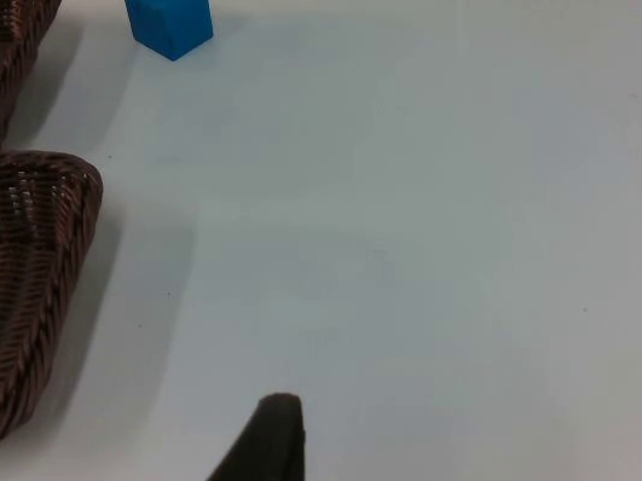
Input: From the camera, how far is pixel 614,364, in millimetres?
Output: Approx. 435 millimetres
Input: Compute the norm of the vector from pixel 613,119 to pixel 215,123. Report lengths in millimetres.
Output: Approx. 311 millimetres
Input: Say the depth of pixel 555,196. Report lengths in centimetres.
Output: Approx. 52 centimetres
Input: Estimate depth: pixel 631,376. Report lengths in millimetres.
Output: Approx. 430 millimetres
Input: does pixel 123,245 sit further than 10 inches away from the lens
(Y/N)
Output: Y
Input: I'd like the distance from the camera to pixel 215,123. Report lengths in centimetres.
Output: Approx. 58 centimetres
